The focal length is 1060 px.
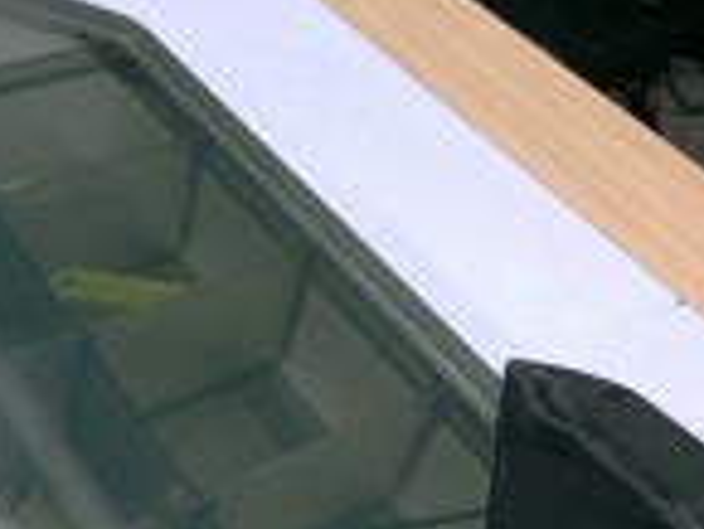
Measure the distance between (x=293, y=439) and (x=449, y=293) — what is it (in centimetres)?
8.0

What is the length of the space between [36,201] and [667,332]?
0.191 metres

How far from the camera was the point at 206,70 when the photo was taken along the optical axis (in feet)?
1.254

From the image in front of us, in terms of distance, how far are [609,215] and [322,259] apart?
0.184 metres

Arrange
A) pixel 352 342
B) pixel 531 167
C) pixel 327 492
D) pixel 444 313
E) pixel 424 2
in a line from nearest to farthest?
pixel 327 492 < pixel 352 342 < pixel 444 313 < pixel 531 167 < pixel 424 2

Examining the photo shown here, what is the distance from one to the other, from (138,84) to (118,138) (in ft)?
0.074

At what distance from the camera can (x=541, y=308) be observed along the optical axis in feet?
1.082

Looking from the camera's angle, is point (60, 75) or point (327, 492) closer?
point (327, 492)

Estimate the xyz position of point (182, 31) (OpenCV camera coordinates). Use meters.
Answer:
(-0.064, -0.086, 0.398)

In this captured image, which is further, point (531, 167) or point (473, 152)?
point (531, 167)

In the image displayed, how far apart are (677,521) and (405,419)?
156 mm

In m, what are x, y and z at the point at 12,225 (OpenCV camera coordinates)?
(-0.082, -0.010, 0.249)

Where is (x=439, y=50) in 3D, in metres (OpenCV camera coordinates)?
(0.034, -0.089, 0.472)

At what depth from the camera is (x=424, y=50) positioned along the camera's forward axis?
0.469 metres

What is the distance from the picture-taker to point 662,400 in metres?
0.312

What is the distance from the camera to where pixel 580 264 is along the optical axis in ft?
1.147

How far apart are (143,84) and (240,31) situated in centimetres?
12.1

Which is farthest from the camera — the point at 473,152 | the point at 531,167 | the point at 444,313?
the point at 531,167

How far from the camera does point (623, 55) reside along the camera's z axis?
1.698 m

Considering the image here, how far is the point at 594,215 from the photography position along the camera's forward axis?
41.0 cm

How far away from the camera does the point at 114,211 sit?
10.94 inches

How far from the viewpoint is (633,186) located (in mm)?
429

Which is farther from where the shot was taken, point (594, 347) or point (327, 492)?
point (594, 347)
